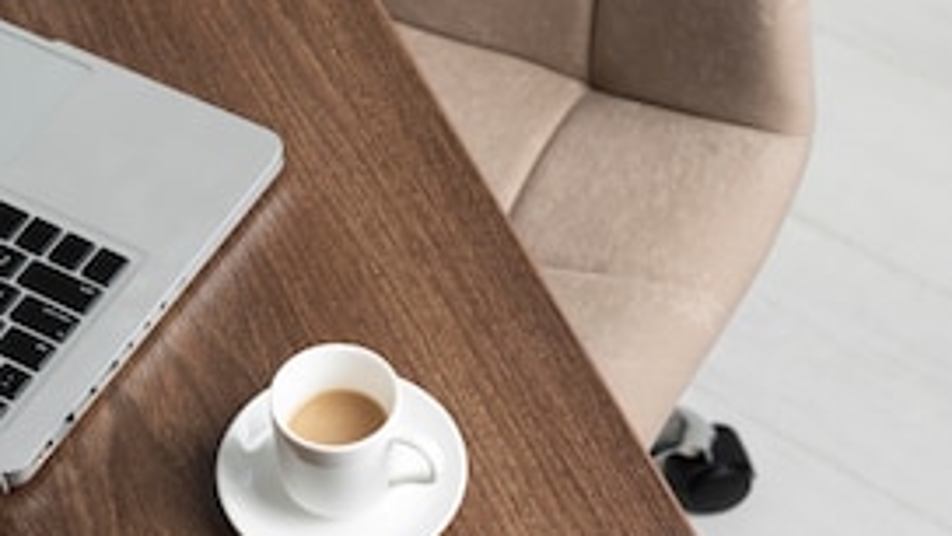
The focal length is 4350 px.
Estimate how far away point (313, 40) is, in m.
2.124
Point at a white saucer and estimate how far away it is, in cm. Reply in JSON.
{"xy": [355, 534], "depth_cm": 188.9}
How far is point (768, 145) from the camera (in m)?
2.437
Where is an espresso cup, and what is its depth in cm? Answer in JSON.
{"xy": [344, 432], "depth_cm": 189.9}
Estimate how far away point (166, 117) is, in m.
2.075
